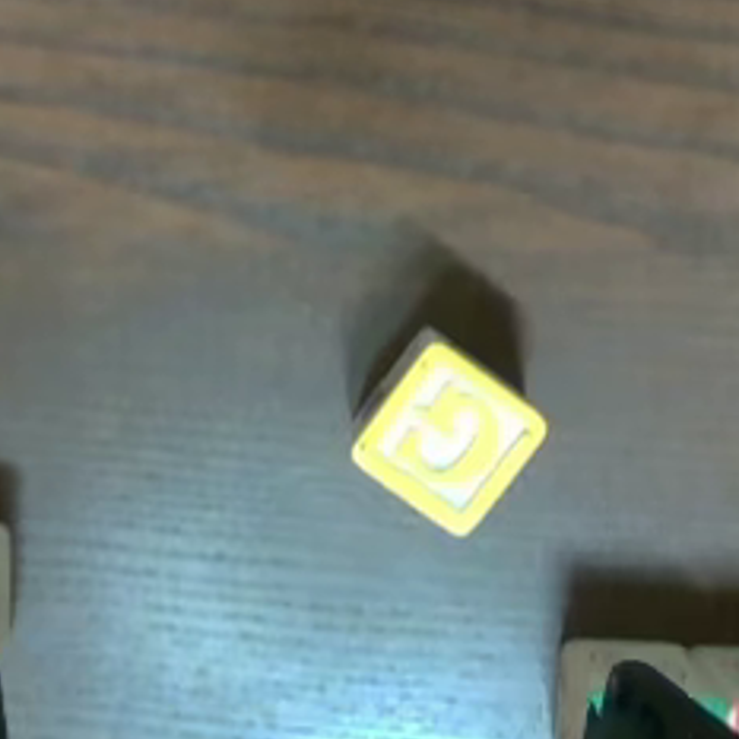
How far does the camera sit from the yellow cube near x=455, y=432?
Roughly 21.2 cm.
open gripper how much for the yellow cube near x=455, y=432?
Roughly 3.3 cm.
